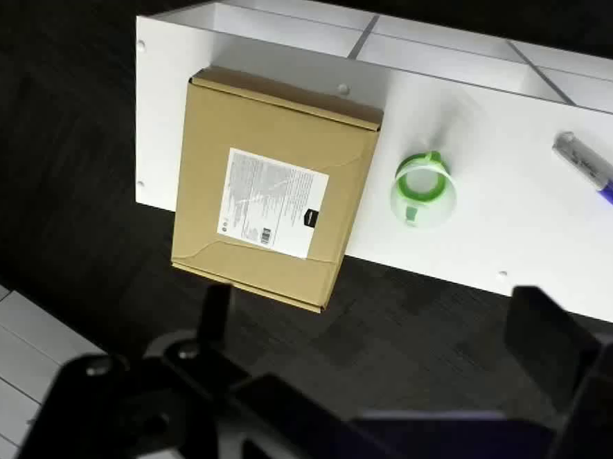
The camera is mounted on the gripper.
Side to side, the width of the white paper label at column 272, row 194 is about 13.8cm.
